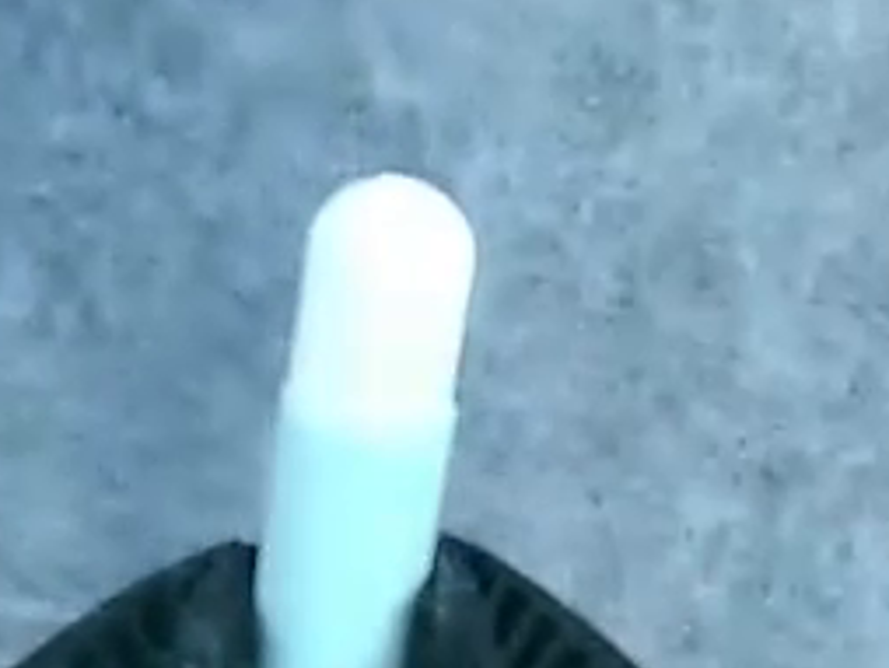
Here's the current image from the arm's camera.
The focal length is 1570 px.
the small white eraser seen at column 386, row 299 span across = 1.2 cm.
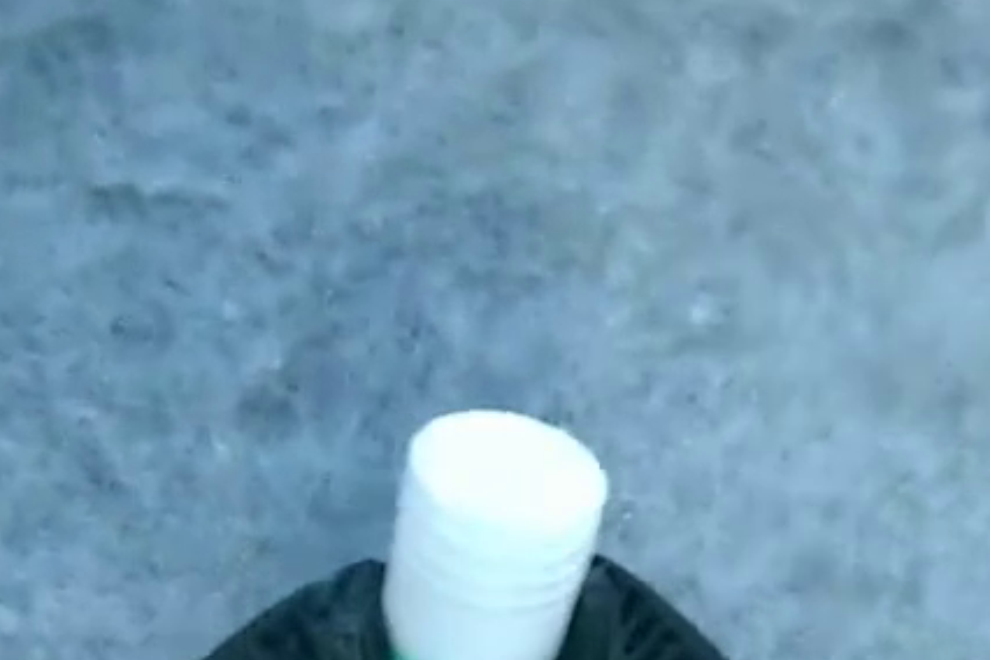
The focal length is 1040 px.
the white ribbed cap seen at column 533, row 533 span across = 2.1 cm.
